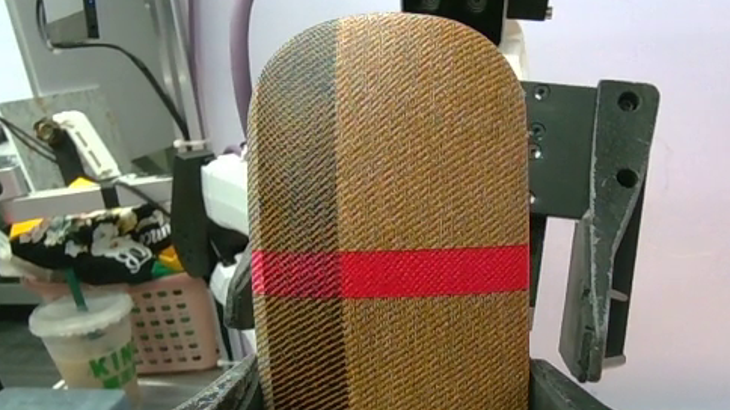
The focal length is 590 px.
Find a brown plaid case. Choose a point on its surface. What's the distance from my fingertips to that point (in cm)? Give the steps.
Where the fingertips would meet: pixel (405, 370), depth ≈ 14.9 cm
Brown plaid case: pixel (388, 140), depth ≈ 11.4 cm
Forward = object depth - fingertip depth = 11.4 - 14.9 = -3.5 cm
Right of the fingertips ≈ -0.3 cm
Down from the fingertips ≈ -4.9 cm
Straight-line distance = √(forward² + right² + down²) = √((-3.5)² + (-0.3)² + (-4.9)²) = 6.0 cm
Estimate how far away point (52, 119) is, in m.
1.22
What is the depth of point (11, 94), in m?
2.68
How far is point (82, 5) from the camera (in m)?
0.54
